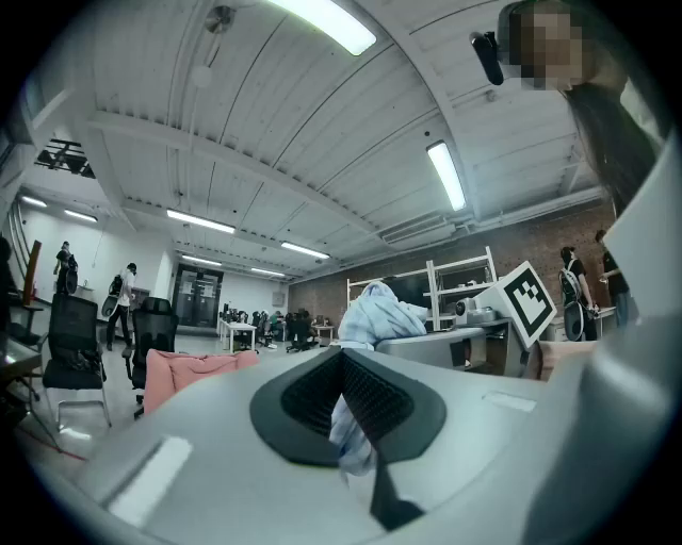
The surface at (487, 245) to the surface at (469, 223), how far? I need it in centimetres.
My estimate is 74.4 cm.

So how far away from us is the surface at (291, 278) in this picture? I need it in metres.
It's about 5.661 m away.

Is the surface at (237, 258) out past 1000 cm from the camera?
no

